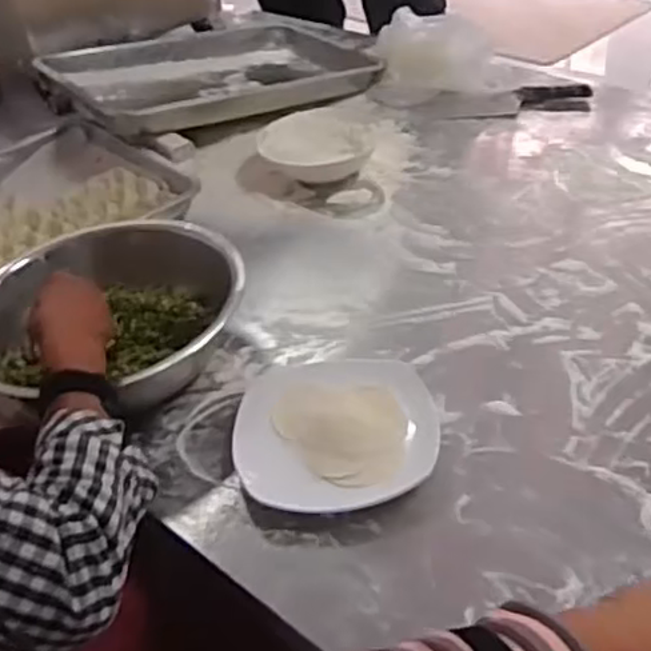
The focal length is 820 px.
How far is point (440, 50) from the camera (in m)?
1.305
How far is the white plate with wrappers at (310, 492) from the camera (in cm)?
74.9
